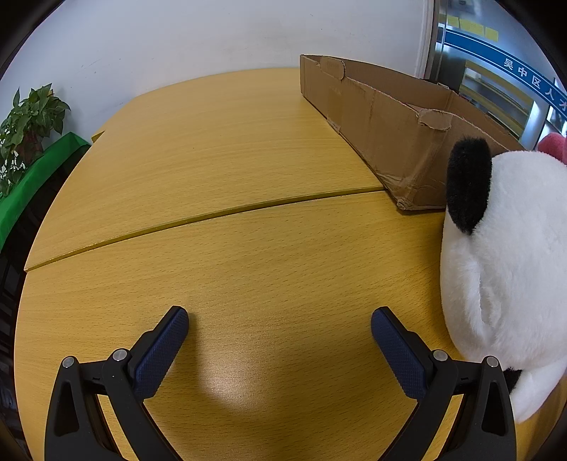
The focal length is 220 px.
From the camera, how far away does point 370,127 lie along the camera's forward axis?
16.6cm

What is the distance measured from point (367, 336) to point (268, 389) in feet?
0.20

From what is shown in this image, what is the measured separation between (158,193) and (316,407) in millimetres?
203

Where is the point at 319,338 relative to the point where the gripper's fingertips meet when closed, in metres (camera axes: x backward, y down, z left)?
(0.025, 0.015, -0.021)

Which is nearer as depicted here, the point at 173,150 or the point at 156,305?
the point at 156,305

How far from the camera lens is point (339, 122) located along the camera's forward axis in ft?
0.75

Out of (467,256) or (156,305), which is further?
(156,305)

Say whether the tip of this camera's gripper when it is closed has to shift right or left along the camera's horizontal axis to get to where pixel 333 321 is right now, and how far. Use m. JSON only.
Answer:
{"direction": "right", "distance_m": 0.029}

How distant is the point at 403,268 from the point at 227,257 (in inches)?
4.59

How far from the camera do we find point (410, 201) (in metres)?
0.15

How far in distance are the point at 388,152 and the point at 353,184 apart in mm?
43

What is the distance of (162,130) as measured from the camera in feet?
0.89

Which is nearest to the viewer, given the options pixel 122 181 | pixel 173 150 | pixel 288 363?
pixel 288 363

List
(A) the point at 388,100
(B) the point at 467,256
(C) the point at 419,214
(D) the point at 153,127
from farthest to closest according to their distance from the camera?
(D) the point at 153,127 → (C) the point at 419,214 → (A) the point at 388,100 → (B) the point at 467,256

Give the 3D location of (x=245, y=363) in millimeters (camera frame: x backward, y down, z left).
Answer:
(-98, 60, 18)

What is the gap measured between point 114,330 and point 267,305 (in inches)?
4.03

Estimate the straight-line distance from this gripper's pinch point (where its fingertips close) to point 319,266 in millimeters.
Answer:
32

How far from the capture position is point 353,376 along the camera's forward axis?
0.09 meters

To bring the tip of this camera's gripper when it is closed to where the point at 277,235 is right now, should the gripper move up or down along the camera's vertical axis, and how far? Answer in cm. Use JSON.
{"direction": "up", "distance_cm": 4.1}

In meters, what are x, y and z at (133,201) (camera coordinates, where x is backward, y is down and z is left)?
(-0.170, -0.040, 0.140)

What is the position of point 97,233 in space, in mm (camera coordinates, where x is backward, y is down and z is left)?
(-148, -9, 168)

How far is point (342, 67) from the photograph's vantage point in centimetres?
17.1

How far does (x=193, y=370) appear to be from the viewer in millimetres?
93

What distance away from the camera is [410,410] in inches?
2.99

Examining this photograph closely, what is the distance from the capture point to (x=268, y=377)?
0.09 meters

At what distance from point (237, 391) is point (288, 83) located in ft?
1.91

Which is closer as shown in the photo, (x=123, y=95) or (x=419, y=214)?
(x=419, y=214)
